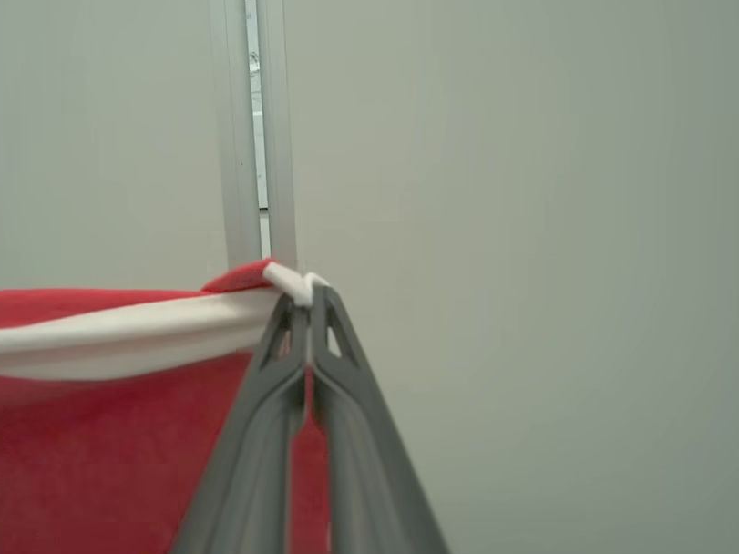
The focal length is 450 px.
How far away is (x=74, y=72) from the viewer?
0.396m

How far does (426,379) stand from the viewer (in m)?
0.411

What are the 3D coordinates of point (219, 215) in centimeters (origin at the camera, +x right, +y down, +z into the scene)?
(-14.6, -6.0, 42.2)

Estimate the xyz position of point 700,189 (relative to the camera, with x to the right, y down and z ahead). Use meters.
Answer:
(0.267, -0.071, 0.406)

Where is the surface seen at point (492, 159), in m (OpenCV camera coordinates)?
(0.100, -0.097, 0.391)

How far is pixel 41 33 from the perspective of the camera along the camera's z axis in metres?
0.388

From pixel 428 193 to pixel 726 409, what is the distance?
290 millimetres

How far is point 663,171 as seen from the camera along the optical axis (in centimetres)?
40.0

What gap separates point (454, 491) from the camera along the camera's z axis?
0.421m

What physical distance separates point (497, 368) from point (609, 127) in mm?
217

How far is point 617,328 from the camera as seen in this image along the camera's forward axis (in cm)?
40.1

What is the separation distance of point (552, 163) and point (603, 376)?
17.9 centimetres

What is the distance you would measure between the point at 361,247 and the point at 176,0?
298mm

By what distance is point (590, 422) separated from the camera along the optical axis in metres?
0.405

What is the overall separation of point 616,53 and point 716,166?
0.124 meters

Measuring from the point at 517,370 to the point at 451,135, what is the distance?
202 millimetres

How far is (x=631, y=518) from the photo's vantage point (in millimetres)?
414

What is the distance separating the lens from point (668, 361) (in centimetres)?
40.0
